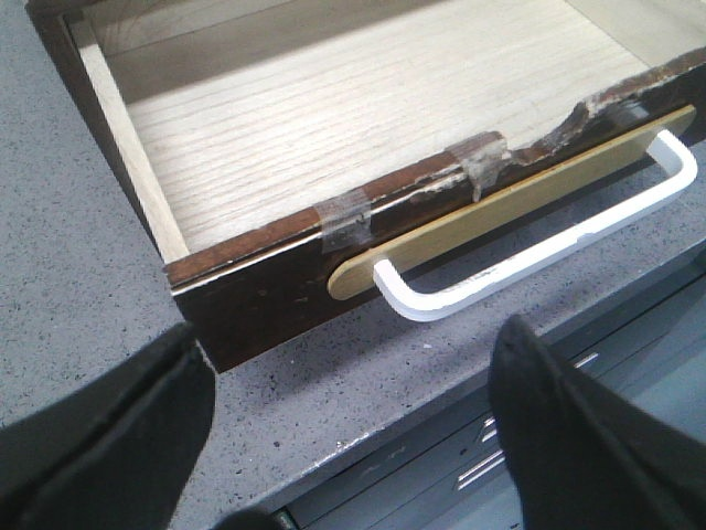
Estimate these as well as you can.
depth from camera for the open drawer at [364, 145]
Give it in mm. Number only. 308
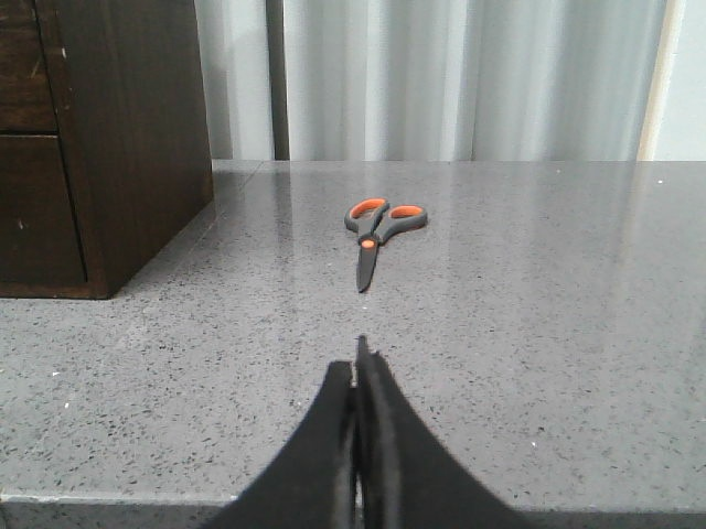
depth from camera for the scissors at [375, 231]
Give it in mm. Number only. 487
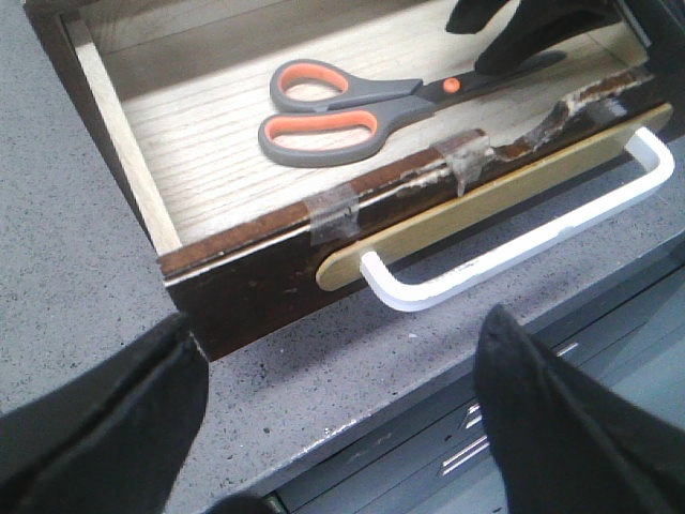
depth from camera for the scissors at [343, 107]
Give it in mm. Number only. 314
